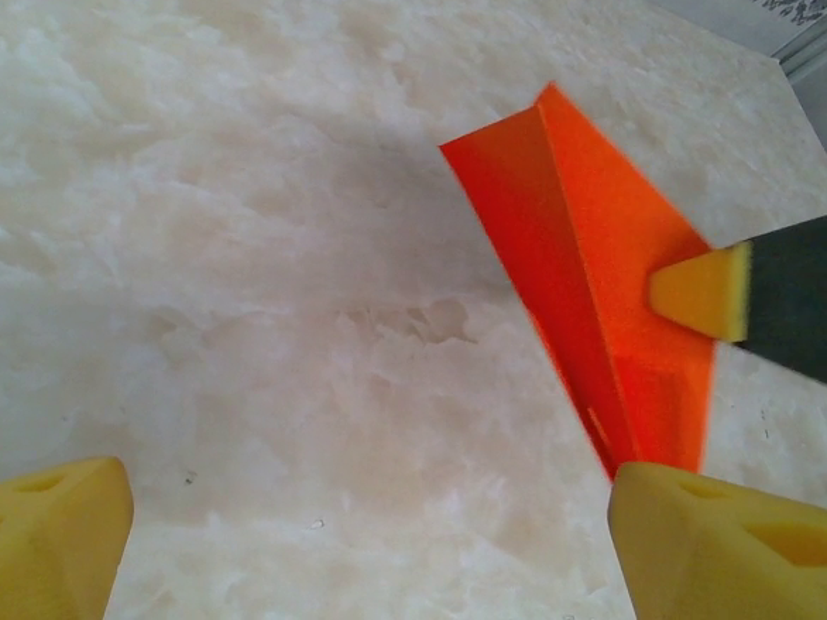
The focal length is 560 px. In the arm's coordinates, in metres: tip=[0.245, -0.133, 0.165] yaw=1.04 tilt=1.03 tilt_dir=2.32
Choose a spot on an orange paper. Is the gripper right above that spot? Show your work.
Orange paper: at (644, 407)
Going straight down, the gripper lands at: (194, 545)
Error right in the picture ≈ 0.126 m
Error up in the picture ≈ 0.043 m
Picture right, in the arm's axes = (cos(yaw), sin(yaw)) = (cos(1.04), sin(1.04)) = (0.506, 0.862)
Picture up, in the arm's axes = (-sin(yaw), cos(yaw)) = (-0.862, 0.506)
Move = error right * picture right + error up * picture up = 0.126 * (0.506, 0.862) + 0.043 * (-0.862, 0.506) = (0.027, 0.130) m
New position = tip + move = (0.245, -0.133) + (0.027, 0.130) = (0.272, -0.003) m
Length of the move = sqrt(0.027^2 + 0.130^2) = 0.133 m
Lined up (within 0.02 m)? 0.133 >= 0.02, so no
